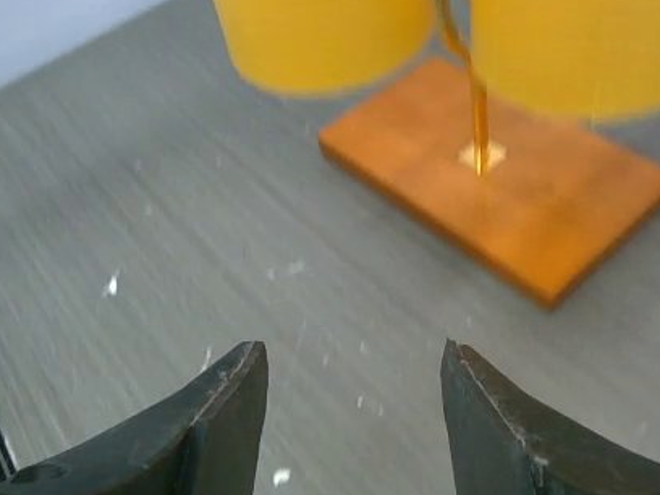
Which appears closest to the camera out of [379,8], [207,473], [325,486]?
[207,473]

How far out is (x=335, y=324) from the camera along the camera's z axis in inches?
15.01

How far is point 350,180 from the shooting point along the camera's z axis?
18.01 inches

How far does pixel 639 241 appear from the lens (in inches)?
14.70

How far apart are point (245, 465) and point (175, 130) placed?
45.1 centimetres

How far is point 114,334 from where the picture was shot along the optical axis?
0.41 meters

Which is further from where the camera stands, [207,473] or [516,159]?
[516,159]

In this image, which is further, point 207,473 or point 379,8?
point 379,8

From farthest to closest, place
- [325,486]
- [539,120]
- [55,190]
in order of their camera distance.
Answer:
[55,190]
[539,120]
[325,486]

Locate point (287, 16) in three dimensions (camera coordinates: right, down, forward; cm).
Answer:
(-1.4, -7.6, 21.5)

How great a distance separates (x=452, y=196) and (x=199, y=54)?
0.32 meters

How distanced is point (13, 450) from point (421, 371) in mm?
241

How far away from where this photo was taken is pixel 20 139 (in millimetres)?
575

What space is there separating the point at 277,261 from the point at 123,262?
11.3 cm

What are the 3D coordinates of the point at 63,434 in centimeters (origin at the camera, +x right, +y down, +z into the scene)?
(-15.5, 10.9, 37.1)

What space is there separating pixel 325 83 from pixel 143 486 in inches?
7.19

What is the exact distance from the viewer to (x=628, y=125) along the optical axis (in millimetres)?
437

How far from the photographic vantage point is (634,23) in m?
0.17

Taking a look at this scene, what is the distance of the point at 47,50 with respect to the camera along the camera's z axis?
702mm

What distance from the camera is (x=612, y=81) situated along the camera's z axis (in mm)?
189

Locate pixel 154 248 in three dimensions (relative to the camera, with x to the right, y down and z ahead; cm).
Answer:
(-12.3, 0.1, 45.5)

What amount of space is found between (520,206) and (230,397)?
0.31 metres

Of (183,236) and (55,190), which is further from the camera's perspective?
(55,190)
